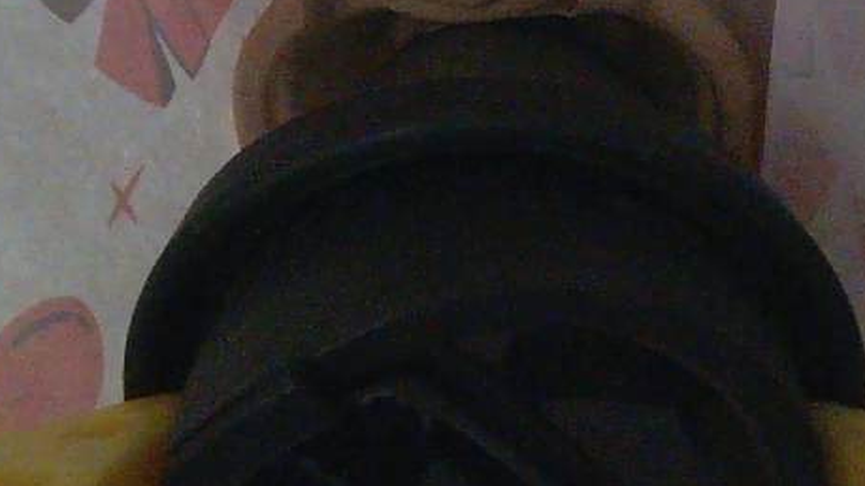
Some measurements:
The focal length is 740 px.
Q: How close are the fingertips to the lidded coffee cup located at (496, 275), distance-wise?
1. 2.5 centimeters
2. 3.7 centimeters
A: 2
